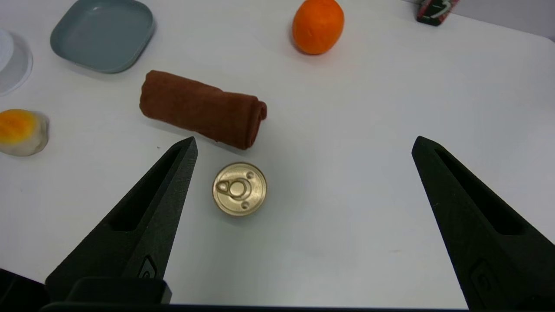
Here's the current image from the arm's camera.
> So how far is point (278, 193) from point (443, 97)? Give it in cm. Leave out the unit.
28.7
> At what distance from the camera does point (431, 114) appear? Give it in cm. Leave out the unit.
40.9
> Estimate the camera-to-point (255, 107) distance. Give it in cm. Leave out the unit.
34.2
